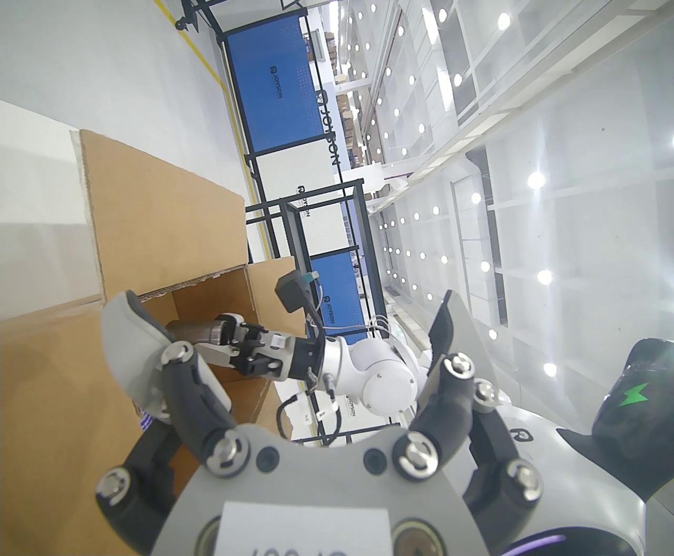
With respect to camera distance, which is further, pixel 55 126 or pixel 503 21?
pixel 503 21

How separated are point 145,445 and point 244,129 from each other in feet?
11.617

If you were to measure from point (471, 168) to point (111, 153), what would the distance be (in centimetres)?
555.0

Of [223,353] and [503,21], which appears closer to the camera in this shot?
[223,353]

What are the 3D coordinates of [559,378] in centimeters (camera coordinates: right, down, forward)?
(369.4, 149.0, 369.0)

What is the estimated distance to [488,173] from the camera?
4.256 metres

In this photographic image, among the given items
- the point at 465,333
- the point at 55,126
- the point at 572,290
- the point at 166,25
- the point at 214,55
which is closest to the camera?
the point at 465,333

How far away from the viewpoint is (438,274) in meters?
6.023

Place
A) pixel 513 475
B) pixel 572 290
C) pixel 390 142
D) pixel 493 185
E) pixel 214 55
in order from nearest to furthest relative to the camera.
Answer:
pixel 513 475
pixel 214 55
pixel 572 290
pixel 493 185
pixel 390 142

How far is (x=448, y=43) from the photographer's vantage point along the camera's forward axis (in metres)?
3.797

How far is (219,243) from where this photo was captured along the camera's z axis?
340 mm

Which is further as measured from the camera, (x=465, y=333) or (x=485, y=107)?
(x=485, y=107)

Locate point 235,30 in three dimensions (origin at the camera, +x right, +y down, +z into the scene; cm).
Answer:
(-100.2, -291.7, 272.7)

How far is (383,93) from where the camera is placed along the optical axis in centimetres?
563.3

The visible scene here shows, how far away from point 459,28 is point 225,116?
3853 mm

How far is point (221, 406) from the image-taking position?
0.076 m

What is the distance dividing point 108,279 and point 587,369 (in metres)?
5.071

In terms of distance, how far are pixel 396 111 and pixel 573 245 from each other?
4.490 m

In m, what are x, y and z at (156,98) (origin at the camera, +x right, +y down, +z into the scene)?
(-1.067, -1.185, 1.539)

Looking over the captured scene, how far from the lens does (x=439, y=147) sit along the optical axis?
4.600 meters

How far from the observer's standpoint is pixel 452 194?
5050 mm

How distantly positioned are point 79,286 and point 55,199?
10.9 centimetres

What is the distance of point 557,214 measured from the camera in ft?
10.744
